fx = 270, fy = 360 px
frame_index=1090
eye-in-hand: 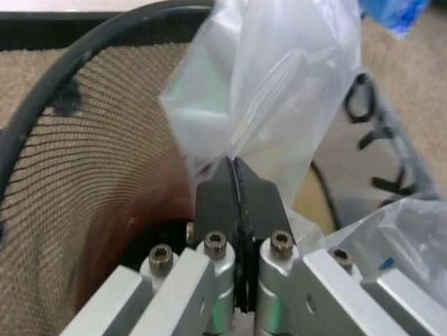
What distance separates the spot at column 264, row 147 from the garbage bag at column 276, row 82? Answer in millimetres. 27 millimetres
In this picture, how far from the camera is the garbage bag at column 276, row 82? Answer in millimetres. 140 millimetres
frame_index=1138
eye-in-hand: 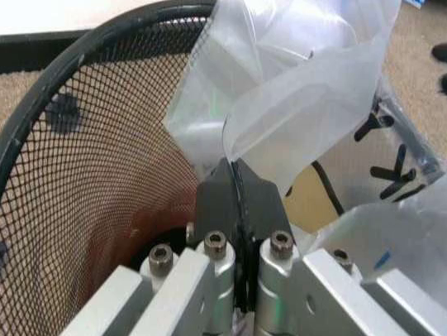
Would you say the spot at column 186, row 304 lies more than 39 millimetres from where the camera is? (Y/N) Y
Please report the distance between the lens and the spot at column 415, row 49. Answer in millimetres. 725 millimetres
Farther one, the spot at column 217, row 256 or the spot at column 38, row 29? the spot at column 38, row 29
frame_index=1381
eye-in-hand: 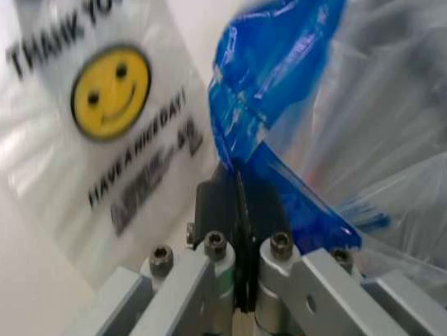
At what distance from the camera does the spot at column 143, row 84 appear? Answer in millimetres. 407 millimetres
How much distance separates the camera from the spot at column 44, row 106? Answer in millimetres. 315 millimetres
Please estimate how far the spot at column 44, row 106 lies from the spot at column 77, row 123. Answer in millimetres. 40 millimetres
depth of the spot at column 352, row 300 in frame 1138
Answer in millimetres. 65 millimetres
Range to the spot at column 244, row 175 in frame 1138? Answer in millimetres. 126 millimetres
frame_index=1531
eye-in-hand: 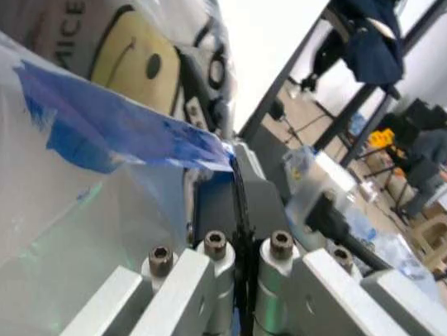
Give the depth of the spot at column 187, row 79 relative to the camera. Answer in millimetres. 213 millimetres
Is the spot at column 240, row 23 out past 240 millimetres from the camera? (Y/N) Y
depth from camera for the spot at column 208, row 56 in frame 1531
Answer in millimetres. 198 millimetres
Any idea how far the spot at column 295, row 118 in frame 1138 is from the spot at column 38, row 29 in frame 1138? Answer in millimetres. 415 millimetres
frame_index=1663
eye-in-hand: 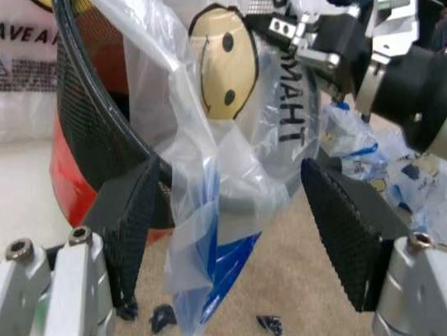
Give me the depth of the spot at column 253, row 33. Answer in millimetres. 300 millimetres
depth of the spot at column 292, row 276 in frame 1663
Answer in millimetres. 671 millimetres
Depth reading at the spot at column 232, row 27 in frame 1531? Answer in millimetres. 561 millimetres
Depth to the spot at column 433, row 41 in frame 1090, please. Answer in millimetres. 768 millimetres
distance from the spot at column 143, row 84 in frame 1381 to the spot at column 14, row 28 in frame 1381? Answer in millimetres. 165 millimetres
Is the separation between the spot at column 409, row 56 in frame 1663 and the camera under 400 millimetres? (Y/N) Y
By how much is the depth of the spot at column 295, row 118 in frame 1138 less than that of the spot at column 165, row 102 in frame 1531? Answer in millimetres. 77 millimetres
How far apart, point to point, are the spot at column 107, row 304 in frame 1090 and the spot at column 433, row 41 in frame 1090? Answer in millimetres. 966 millimetres
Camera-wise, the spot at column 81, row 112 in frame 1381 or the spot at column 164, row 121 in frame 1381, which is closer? the spot at column 81, row 112 in frame 1381
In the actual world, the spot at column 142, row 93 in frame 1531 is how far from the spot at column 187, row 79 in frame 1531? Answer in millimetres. 39 millimetres
